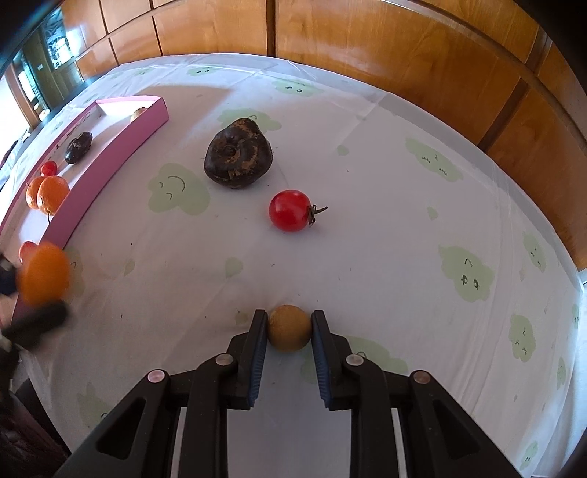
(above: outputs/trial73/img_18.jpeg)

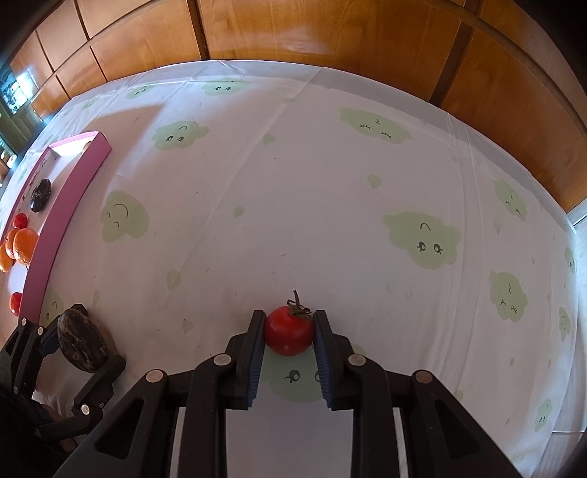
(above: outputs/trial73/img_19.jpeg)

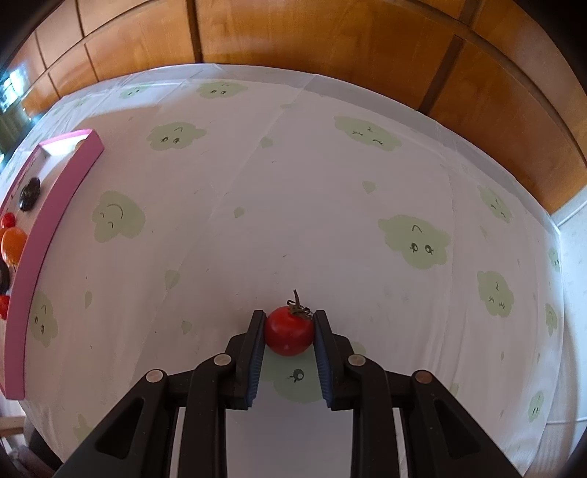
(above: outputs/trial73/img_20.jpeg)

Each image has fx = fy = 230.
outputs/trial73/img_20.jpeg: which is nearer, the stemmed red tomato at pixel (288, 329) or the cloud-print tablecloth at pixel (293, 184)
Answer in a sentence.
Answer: Between the stemmed red tomato at pixel (288, 329) and the cloud-print tablecloth at pixel (293, 184), the one closer to the camera is the stemmed red tomato.
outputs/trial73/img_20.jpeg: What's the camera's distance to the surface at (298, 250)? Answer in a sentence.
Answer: Relative to the camera, the surface at (298, 250) sits at a depth of 141mm.
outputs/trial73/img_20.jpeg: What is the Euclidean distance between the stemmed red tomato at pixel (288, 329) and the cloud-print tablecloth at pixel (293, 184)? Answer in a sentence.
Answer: The actual distance between the stemmed red tomato at pixel (288, 329) and the cloud-print tablecloth at pixel (293, 184) is close to 104mm.
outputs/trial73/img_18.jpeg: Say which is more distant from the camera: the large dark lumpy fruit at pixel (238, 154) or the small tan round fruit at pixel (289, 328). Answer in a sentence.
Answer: Of the large dark lumpy fruit at pixel (238, 154) and the small tan round fruit at pixel (289, 328), the more remote from the camera is the large dark lumpy fruit.
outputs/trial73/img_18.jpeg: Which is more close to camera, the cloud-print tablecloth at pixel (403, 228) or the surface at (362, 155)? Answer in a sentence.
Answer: From the camera's viewpoint, the closer of the cloud-print tablecloth at pixel (403, 228) and the surface at (362, 155) is the cloud-print tablecloth at pixel (403, 228).
